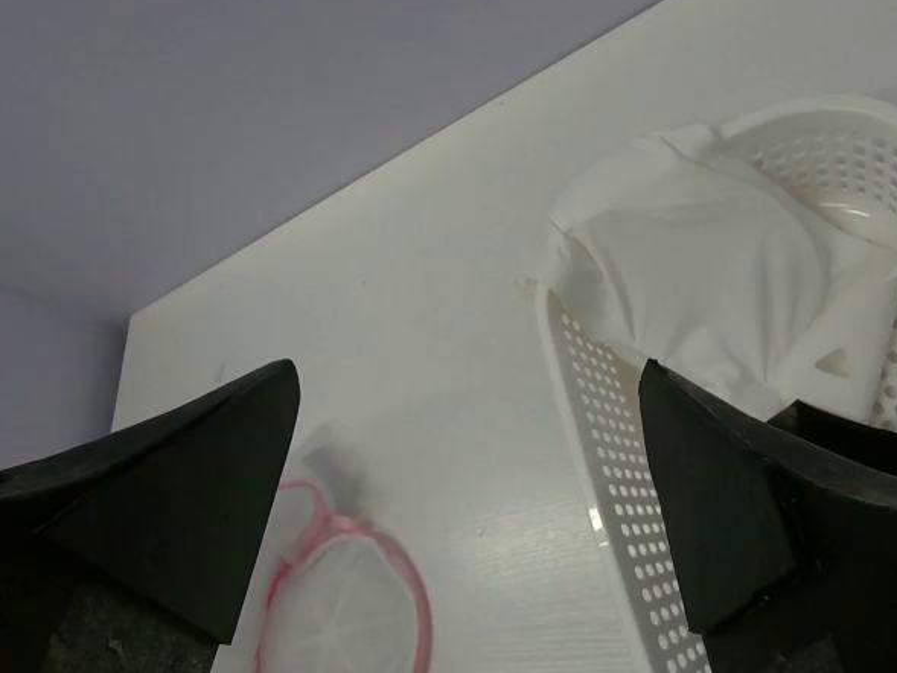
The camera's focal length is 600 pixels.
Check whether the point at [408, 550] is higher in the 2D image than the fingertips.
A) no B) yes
A
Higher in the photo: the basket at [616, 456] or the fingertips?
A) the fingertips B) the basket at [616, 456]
A
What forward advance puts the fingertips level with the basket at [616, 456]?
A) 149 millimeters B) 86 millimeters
B
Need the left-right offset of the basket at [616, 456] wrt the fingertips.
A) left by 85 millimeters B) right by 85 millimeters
B
